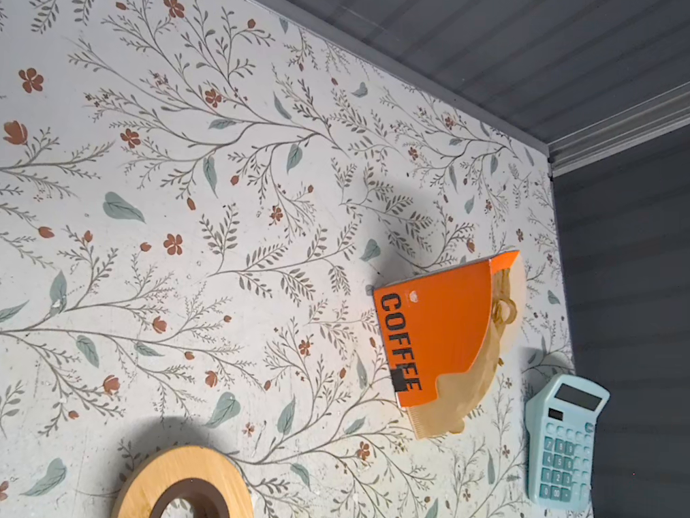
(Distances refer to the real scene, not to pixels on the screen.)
Operator: Please determine how far apart the spot at pixel (409, 367) and the spot at pixel (410, 343) are.
Robot: 2.2 centimeters
Operator: The spot at pixel (41, 310) vs the spot at pixel (489, 70): is the first one nearer the camera?
A: Yes B: No
Robot: A
Operator: From the camera, how far is the spot at pixel (424, 222)?
A: 56.3 centimeters B: 22.3 centimeters C: 14.0 centimeters D: 35.4 centimeters
Robot: A
